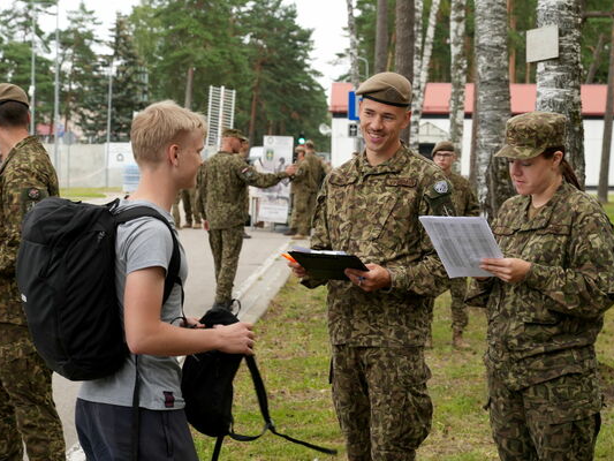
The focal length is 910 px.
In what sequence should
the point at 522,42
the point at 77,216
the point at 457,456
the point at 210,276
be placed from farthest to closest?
the point at 522,42, the point at 210,276, the point at 457,456, the point at 77,216

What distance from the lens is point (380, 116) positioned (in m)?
4.36

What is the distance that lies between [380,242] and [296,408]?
3032 millimetres

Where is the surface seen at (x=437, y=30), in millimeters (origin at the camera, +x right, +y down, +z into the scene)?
(7259, -11147, 50780)

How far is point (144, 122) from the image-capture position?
3076 mm

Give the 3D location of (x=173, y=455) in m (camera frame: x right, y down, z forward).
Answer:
(-0.45, 0.76, 3.06)

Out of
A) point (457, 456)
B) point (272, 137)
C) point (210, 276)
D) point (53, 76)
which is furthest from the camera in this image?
point (53, 76)

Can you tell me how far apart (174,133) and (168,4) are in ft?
205

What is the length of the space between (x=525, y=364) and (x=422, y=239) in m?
0.78

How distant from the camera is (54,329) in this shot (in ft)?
9.63

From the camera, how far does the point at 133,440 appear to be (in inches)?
118

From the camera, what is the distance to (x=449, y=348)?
9301 millimetres

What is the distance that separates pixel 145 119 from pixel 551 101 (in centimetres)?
516

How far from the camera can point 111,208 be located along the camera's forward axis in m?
3.00

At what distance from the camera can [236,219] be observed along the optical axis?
11.3m

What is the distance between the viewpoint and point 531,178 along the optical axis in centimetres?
404

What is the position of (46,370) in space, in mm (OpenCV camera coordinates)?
(-1310, 704, 4564)

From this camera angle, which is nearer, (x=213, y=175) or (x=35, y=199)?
(x=35, y=199)

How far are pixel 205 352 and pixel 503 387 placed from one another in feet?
5.06

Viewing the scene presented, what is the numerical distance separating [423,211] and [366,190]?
0.30 m

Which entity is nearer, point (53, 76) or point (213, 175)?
point (213, 175)

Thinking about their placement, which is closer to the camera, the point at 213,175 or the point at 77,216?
the point at 77,216

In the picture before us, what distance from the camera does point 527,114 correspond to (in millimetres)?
4161
